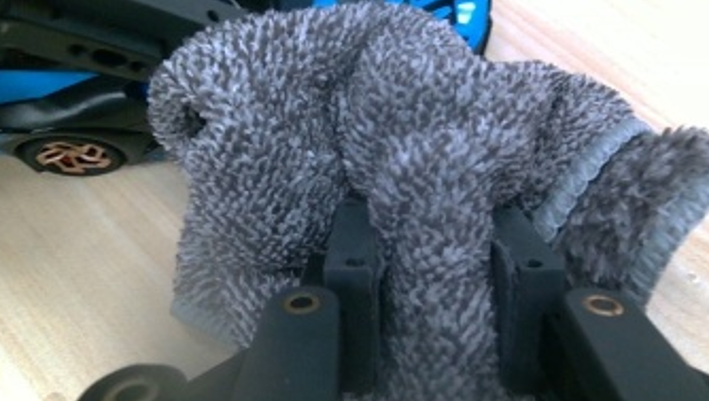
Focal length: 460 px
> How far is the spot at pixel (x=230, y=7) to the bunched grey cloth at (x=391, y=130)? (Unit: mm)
39 millimetres
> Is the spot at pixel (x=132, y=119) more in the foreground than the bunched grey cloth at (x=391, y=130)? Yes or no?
no
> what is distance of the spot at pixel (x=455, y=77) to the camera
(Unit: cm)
7.0 centimetres
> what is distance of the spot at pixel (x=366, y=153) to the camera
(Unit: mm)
76 millimetres
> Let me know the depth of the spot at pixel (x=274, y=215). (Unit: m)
0.077 metres
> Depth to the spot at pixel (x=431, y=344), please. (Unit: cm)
6.6 centimetres
